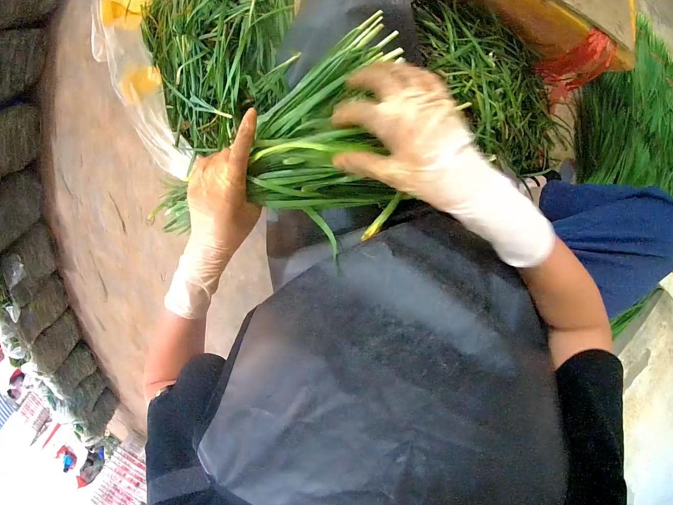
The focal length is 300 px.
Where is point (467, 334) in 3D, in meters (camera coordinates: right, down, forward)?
(0.106, 0.066, 0.218)

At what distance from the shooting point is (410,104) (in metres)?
0.207

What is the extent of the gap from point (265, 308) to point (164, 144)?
0.440 metres

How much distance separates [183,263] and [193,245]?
1.15 inches

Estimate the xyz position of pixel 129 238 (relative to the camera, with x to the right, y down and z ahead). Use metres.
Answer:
(-0.822, -0.054, 0.984)

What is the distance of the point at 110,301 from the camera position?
1.222 metres

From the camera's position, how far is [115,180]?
0.897 metres

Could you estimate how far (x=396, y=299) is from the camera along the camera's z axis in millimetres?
262

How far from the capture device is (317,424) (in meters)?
0.172

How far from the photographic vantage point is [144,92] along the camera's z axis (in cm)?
44.4

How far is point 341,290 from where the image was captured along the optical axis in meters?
0.281

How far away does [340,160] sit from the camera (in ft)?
0.839

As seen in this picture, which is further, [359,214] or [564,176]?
[564,176]

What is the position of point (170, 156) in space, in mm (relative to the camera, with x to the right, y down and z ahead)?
(-326, -188, 504)

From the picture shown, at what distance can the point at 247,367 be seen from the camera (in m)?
0.212

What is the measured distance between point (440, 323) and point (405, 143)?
147mm

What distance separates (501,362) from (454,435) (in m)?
0.072

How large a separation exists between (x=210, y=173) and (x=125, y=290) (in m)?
1.242

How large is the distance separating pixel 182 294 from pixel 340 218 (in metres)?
0.210
